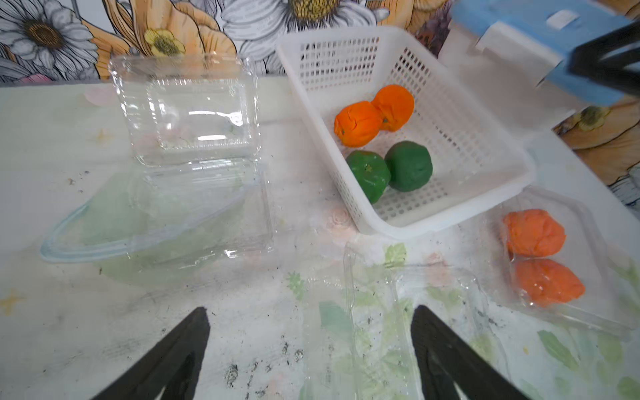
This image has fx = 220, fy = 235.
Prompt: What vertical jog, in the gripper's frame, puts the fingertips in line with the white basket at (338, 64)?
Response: Approximately 100 mm up.

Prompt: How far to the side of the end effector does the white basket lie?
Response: 48 mm to the right, roughly.

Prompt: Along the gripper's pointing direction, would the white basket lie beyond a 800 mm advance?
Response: No

